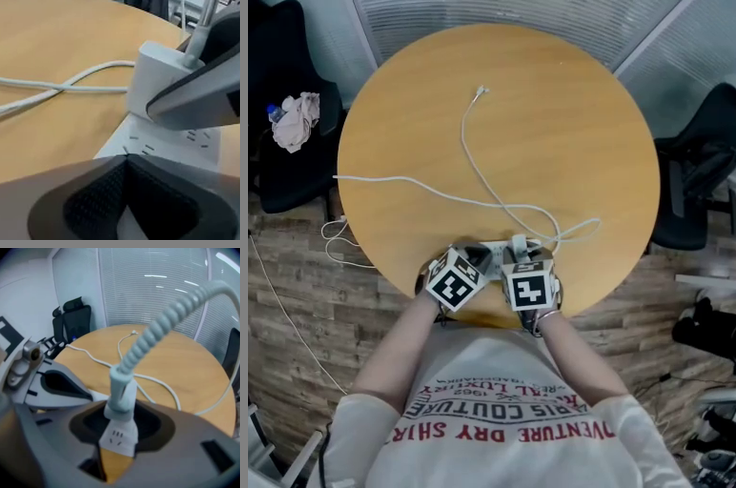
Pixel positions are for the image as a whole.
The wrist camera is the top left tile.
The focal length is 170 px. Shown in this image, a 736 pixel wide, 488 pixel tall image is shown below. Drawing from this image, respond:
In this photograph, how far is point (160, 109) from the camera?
115mm

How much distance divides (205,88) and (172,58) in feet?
0.144

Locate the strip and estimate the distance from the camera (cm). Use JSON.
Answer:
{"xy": [178, 139], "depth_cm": 15.9}

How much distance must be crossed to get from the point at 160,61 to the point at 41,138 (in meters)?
0.119

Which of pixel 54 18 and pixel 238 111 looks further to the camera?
pixel 54 18

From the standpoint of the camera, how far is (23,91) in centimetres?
17.6

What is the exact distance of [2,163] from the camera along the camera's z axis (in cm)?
12.5

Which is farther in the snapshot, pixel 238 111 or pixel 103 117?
pixel 103 117

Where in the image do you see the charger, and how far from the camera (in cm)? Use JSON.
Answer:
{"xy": [160, 64], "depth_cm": 11.8}

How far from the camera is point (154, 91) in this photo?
13.5 centimetres

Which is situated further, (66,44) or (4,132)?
(66,44)

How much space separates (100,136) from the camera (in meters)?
0.164

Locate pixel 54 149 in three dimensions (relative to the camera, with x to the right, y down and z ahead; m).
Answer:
(-0.055, 0.026, 0.145)

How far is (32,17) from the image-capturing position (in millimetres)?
315

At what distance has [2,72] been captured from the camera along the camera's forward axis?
187mm

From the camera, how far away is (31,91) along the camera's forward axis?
0.179 meters

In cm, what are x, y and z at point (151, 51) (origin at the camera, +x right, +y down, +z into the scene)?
(2.5, -5.1, 12.1)

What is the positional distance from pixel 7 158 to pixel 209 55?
0.633 ft

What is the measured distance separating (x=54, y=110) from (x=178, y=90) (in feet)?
0.403
